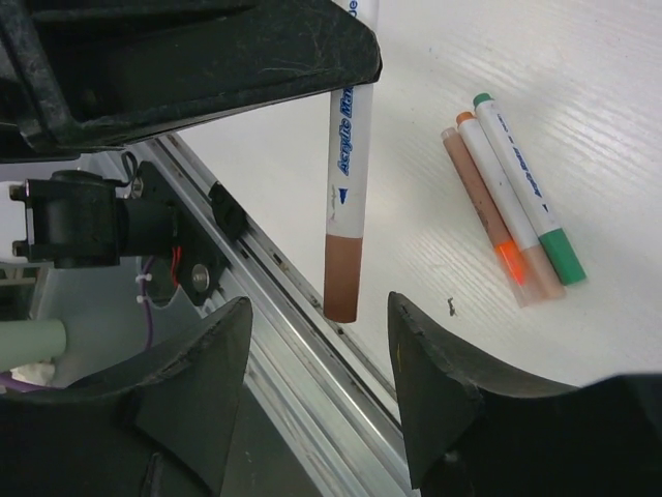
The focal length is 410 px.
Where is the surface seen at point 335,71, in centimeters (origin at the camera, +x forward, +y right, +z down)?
(11.0, 0.1, -4.9)

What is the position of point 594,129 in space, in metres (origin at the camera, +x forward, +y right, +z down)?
(0.214, 0.139, -0.064)

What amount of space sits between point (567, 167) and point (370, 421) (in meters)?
0.221

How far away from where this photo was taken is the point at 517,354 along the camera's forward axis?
240 millimetres

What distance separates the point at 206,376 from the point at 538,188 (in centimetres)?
20.6

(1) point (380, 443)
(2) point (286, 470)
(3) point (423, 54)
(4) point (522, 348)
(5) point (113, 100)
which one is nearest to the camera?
(5) point (113, 100)

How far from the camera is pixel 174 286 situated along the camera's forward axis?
0.465 m

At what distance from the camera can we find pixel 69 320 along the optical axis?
26.07 inches

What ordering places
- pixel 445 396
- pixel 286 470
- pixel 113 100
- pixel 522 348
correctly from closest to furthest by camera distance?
pixel 445 396 < pixel 113 100 < pixel 522 348 < pixel 286 470

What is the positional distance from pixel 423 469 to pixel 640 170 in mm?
196

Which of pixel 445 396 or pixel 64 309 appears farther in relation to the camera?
pixel 64 309

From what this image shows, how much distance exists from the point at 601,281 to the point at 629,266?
0.047 ft

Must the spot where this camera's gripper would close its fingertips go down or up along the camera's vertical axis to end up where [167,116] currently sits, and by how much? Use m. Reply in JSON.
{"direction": "up", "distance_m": 0.050}

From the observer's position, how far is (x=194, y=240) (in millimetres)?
433

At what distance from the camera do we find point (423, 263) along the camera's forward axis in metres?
0.278

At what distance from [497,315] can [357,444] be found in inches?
6.07

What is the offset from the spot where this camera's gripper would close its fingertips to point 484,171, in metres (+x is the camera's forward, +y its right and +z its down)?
(0.092, 0.095, -0.066)

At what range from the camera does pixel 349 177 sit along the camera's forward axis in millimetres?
128

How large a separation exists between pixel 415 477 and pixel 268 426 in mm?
309

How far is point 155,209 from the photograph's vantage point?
1.401 feet

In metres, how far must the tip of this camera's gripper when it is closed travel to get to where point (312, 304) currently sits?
0.198

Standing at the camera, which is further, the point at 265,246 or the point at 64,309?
the point at 64,309

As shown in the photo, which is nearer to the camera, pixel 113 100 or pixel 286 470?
pixel 113 100

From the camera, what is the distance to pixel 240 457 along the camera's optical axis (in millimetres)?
407

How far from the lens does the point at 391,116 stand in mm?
291

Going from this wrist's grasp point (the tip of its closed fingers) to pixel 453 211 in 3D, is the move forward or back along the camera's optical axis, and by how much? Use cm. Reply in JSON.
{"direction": "forward", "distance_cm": 11.5}

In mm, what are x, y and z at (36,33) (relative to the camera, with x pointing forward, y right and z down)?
(80, -58, -43)
